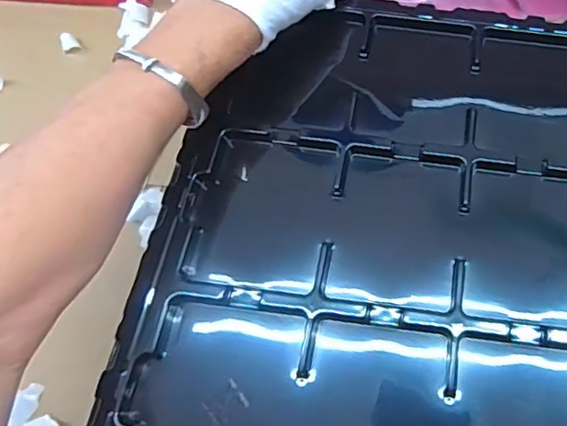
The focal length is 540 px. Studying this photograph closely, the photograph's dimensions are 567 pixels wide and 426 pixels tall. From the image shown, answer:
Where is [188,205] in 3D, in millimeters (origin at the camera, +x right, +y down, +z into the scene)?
(-54, -9, 362)

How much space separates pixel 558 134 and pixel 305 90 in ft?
0.649

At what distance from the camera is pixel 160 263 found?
0.349 meters

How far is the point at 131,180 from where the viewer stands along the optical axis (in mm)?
308

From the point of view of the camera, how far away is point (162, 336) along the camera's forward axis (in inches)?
13.51

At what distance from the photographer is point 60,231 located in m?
0.283

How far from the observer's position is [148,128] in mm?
305

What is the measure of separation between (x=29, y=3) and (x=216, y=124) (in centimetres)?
28.5

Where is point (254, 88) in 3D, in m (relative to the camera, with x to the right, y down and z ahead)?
(-0.018, -0.089, 0.383)

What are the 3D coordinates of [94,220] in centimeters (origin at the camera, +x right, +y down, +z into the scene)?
(-8.7, 0.0, 29.6)

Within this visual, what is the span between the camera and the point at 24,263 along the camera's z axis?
0.893 feet

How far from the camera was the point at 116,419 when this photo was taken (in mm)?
329

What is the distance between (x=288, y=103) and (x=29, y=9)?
280 mm

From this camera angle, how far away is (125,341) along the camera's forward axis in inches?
13.40

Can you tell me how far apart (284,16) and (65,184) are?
15.4cm

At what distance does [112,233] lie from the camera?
1.020ft
